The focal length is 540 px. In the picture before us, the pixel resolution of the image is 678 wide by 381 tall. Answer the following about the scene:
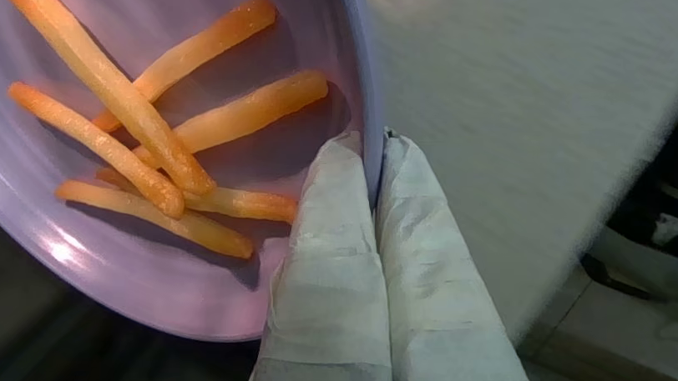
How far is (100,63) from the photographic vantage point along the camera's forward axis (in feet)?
0.579

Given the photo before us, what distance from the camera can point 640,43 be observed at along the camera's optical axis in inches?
8.20

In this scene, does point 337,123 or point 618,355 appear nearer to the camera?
point 337,123

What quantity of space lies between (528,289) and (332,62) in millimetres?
187

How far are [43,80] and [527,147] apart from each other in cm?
20.9

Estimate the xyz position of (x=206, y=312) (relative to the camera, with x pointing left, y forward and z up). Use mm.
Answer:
(53, 215, -49)

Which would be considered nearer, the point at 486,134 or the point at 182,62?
the point at 182,62

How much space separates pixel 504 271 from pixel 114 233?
0.629ft

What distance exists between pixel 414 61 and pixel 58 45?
0.146 meters

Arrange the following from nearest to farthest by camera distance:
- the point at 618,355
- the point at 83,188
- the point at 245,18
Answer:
the point at 245,18 → the point at 83,188 → the point at 618,355

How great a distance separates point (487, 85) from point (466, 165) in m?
0.042

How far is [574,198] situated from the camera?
10.01 inches

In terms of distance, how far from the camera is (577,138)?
23.8 centimetres

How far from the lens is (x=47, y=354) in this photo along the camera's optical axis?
264 millimetres

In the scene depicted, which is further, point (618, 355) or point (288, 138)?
point (618, 355)

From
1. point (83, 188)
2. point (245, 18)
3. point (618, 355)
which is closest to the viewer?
point (245, 18)

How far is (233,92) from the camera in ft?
0.576

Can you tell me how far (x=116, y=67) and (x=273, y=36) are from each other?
6.7 centimetres

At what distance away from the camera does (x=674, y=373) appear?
1283 mm

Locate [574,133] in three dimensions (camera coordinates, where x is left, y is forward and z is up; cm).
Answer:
(-10.2, 23.7, 2.5)

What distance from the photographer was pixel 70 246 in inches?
8.94

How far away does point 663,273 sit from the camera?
92.1cm

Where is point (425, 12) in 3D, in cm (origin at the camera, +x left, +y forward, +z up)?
(-3.7, 23.1, 7.6)
